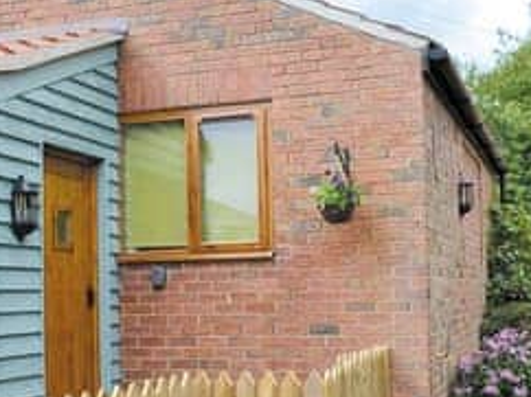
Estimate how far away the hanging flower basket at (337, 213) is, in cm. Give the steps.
Endpoints: (318, 209), (356, 207)
Actual size: about 31.5 cm
Size in pixels = sqrt((356 - 318)^2 + (209 - 207)^2) = 38 px
Focal length: about 920 px
Distance from the camera = focal length * actual size / size in pixels = 920 * 31.5 / 38 = 762.6 cm
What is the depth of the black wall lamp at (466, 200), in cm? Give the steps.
Endpoints: (465, 180), (465, 215)
Actual size: about 38.0 cm
Size in pixels = 215 - 180 = 35 px
Distance from the camera = focal length * actual size / size in pixels = 920 * 38.0 / 35 = 998.9 cm
